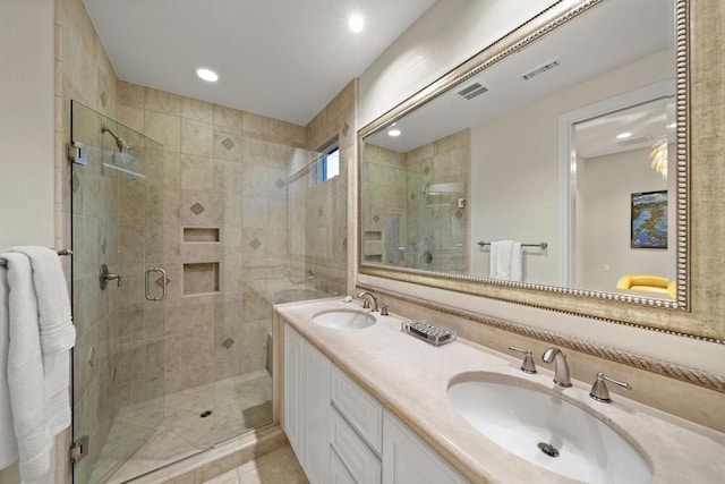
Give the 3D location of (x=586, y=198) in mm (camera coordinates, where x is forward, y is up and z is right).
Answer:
(840, 139, 725)

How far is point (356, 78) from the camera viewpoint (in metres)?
1.98

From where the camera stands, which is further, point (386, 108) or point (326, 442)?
point (386, 108)

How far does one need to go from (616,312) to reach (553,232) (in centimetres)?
30

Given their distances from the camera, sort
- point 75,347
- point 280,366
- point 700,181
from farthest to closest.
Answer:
1. point 280,366
2. point 75,347
3. point 700,181

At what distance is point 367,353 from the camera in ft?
3.31

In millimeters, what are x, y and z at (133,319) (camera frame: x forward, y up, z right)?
(1924, -572, -1703)

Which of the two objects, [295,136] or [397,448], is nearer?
[397,448]

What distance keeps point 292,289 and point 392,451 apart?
4.93ft

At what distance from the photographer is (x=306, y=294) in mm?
2076

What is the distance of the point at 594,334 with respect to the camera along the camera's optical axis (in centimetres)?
78

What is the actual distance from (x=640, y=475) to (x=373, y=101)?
200cm

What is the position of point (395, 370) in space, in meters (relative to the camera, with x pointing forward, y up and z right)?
(0.88, -0.43, 0.11)

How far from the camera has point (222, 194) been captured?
1992 mm

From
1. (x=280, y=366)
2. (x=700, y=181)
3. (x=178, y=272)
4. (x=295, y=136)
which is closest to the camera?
(x=700, y=181)

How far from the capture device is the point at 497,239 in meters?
1.09

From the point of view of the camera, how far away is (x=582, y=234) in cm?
85

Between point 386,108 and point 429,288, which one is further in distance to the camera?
point 386,108

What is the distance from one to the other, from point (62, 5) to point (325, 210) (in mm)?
1655

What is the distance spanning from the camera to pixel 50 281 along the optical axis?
915 millimetres

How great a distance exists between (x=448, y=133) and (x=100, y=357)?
237cm

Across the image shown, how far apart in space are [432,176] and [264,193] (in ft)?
4.15

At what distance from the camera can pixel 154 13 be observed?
144 centimetres
